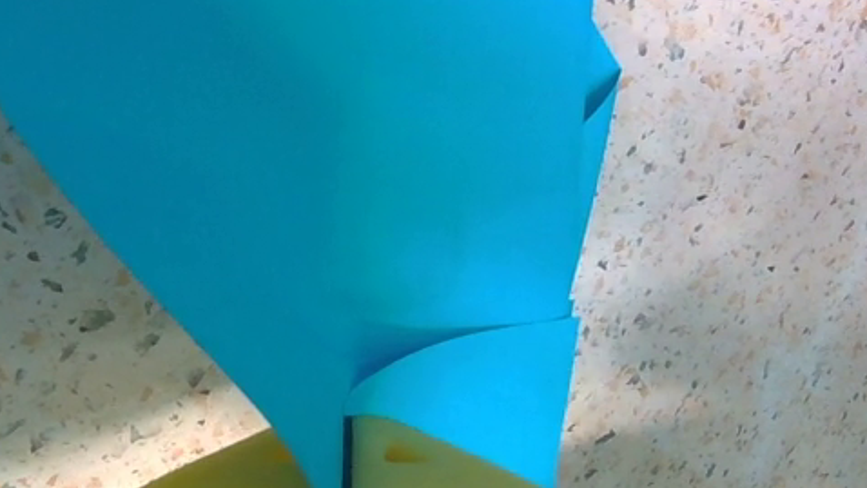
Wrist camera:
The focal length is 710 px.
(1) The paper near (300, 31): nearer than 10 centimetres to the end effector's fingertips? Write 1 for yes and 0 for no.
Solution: 1
